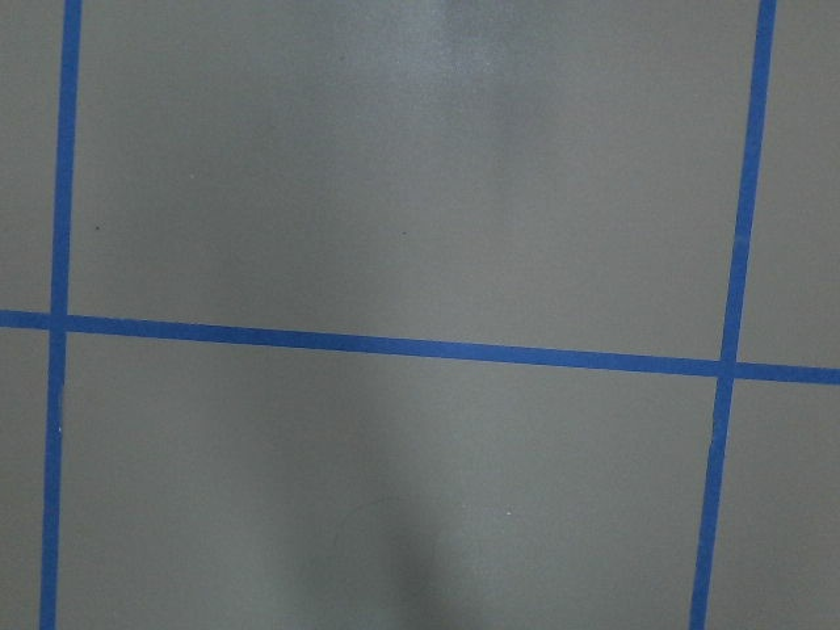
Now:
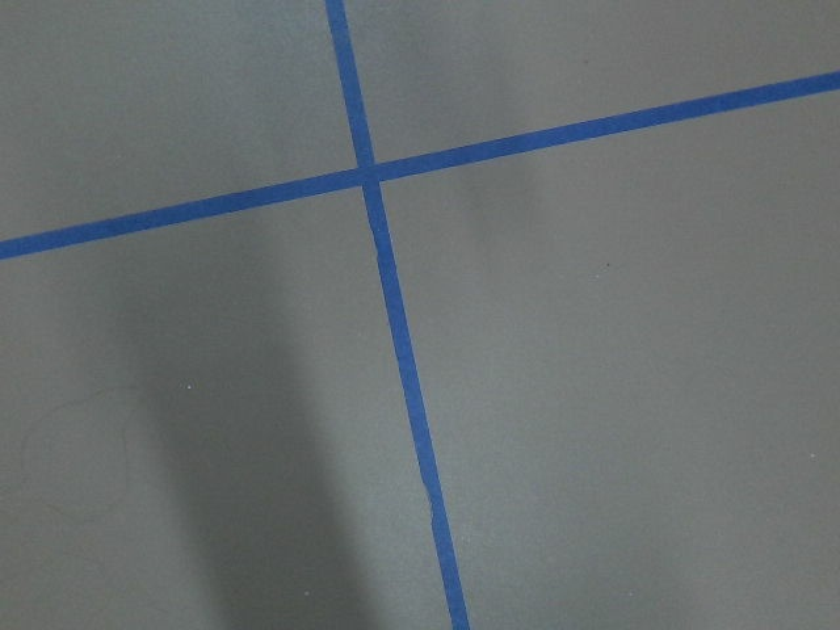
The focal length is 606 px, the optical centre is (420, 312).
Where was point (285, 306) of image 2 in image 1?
[611, 463]
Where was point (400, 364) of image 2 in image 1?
[696, 541]
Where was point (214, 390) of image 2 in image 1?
[525, 520]
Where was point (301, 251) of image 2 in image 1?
[641, 418]
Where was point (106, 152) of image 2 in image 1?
[498, 284]
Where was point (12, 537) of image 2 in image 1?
[301, 601]
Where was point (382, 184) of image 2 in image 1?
[738, 381]
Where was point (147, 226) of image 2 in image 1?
[513, 359]
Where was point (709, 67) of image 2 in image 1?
out of view
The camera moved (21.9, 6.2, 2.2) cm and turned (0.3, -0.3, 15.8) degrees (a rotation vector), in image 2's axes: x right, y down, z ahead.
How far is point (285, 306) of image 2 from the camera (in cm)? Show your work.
Match in image 1: (611, 463)
Lens distortion: small
Without the rotation = (611, 463) rotated by (-0.3, 0.3, -15.8) degrees = (649, 408)
Disparity in x = 649 − 285 = 364 px
Pixels from centre = 649 − 420 = 229 px
Depth = (focal length × move right − pixels from centre × move ahead) / disparity = (606 × 21.9 − 229 × 2.2) / 364 = (13271.4 − 503.8) / 364 = 12767.6 / 364 = 35.1 cm
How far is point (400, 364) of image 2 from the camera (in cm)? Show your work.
Match in image 1: (696, 541)
Lens distortion: small
Without the rotation = (696, 541) rotated by (-0.3, 0.3, -15.8) degrees = (753, 461)
Disparity in x = 753 − 400 = 353 px
Pixels from centre = 753 − 420 = 333 px
Depth = (focal length × move right − pixels from centre × move ahead) / disparity = (606 × 21.9 − 333 × 2.2) / 353 = (13271.4 − 732.6) / 353 = 12538.8 / 353 = 35.5 cm
